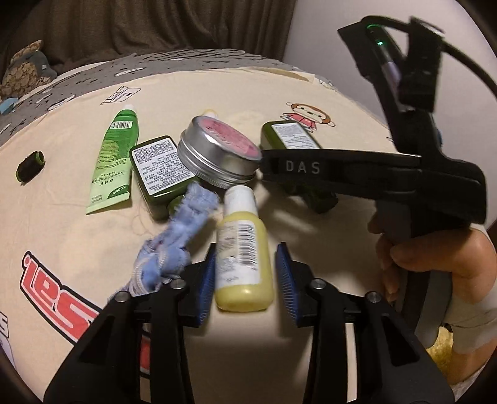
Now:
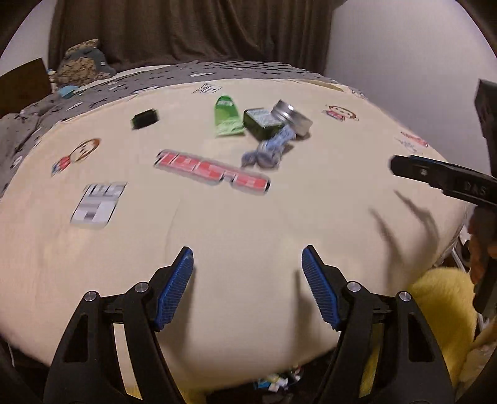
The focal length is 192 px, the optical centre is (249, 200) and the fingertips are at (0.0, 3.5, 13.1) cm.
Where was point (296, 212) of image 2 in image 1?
out of view
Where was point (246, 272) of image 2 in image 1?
out of view
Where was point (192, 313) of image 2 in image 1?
out of view
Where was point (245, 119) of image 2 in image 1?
[131, 166]
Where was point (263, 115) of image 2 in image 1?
[161, 156]
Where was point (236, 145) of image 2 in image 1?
[110, 241]
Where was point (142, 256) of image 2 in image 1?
out of view
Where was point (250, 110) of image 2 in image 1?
[141, 145]
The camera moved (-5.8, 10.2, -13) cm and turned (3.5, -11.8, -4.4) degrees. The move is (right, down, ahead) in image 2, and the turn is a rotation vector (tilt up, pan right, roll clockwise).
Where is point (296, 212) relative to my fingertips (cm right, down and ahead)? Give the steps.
Same point in image 1: out of view, so can't triangulate
Depth by eye ~ 17.6 cm
Right of the camera = (x - centre x) * depth / focal length = (296 - 249) * 17.6 / 192 = 4.3 cm
Down from the camera = (y - centre y) * depth / focal length = (212 - 200) * 17.6 / 192 = 1.1 cm
From the fingertips = (right, down, depth) - fingertips = (4.3, 1.1, 17.6) - (0.0, 3.5, 13.1) = (4.3, -2.4, 4.5) cm
Between the fingers? no
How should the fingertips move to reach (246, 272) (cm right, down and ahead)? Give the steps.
Same point in image 1: out of view, so can't triangulate
Depth by eye ~ 13.4 cm
Right of the camera ~ -0.2 cm
Down from the camera ~ 5.3 cm
From the fingertips = (right, down, depth) - fingertips = (-0.2, 5.3, 13.4) - (0.0, 3.5, 13.1) = (-0.2, 1.8, 0.3) cm
Between the fingers? no
